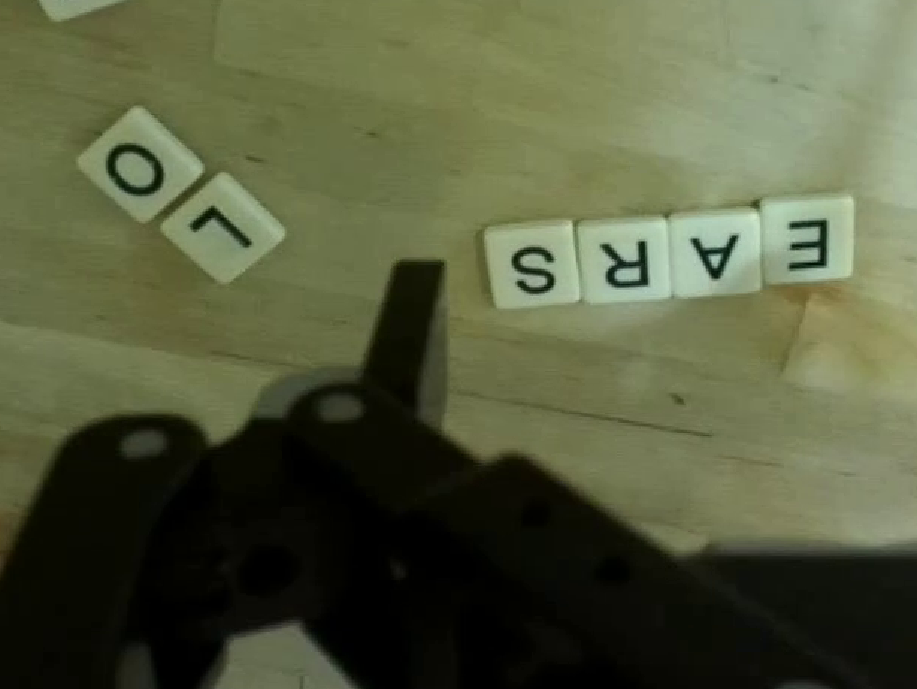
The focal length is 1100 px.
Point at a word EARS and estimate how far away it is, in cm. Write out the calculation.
Location: (625, 260)
Opposite edges: (487, 272), (853, 237)
Size in the image = √((853 − 487)² + (272 − 237)²) = 368 px
Real size ≈ 7.6 cm
Distance = focal length × real size / size in the image = 1100 × 7.6 / 368 = 22.7 cm
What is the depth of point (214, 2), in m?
0.209
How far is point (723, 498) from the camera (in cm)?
25.8
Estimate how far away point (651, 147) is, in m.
0.220
